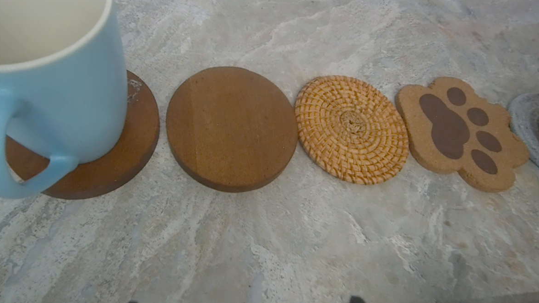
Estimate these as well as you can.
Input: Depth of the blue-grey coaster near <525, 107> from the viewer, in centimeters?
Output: 32.1
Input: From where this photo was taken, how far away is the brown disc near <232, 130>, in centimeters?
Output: 24.7
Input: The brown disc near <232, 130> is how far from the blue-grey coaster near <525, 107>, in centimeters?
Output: 31.4
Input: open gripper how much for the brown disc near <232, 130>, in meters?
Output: 0.107
